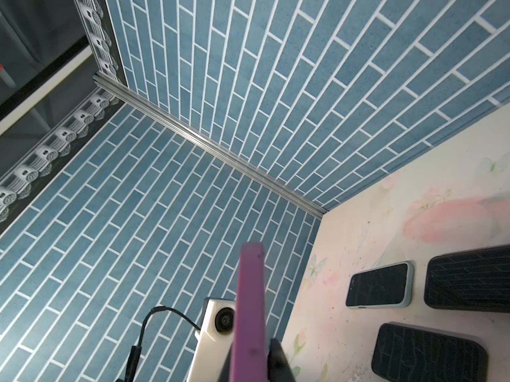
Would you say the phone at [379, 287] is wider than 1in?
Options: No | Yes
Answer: Yes
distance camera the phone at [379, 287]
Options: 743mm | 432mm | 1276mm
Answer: 432mm
